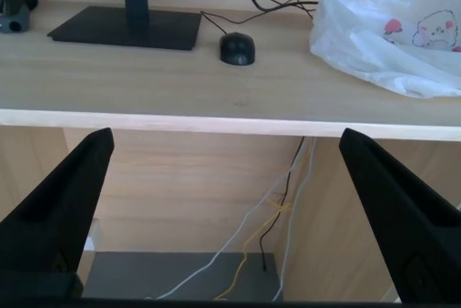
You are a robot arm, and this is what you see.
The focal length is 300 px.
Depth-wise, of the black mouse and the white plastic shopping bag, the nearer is the black mouse.
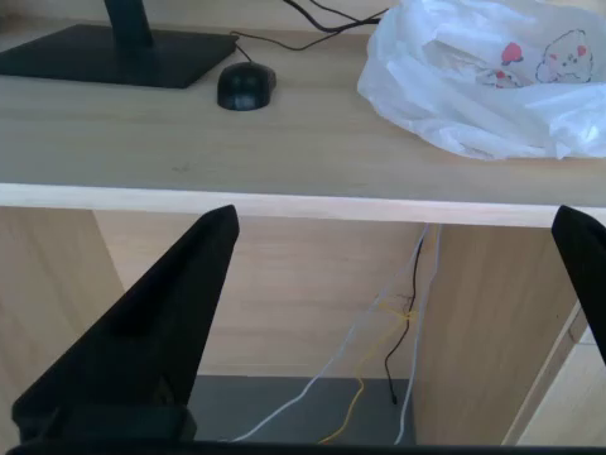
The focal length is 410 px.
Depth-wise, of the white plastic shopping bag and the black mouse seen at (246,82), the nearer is the black mouse.
